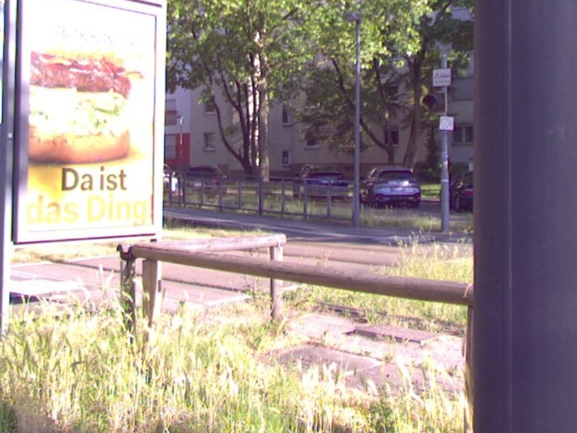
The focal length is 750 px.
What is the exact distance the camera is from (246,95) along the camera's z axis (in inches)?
1780

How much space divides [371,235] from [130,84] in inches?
390

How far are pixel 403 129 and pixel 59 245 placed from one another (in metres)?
39.5

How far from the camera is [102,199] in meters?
5.80

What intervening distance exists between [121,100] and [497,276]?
4975mm

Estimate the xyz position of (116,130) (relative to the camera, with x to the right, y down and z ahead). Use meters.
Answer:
(-1.37, -0.66, 5.86)

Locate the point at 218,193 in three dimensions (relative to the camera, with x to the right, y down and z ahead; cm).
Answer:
(-182, -59, 1928)

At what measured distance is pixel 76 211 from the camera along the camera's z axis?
5.61 metres

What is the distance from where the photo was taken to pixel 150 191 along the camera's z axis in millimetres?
6130

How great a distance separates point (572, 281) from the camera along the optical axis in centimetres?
818

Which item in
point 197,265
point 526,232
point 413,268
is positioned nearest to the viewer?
point 413,268

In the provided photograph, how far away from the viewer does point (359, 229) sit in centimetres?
1639

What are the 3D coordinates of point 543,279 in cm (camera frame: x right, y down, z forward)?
(283, 66, 853)

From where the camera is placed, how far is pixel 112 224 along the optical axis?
232 inches

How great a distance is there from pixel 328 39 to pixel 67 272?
891 inches

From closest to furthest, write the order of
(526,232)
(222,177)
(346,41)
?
(526,232), (222,177), (346,41)

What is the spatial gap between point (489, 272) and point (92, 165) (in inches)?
207

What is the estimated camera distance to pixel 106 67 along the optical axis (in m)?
5.73

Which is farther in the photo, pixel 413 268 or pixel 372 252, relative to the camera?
pixel 372 252

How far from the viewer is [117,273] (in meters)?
9.70

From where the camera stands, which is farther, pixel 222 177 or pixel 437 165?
pixel 437 165

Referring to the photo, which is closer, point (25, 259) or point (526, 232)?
point (25, 259)

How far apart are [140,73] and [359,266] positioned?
5256 millimetres
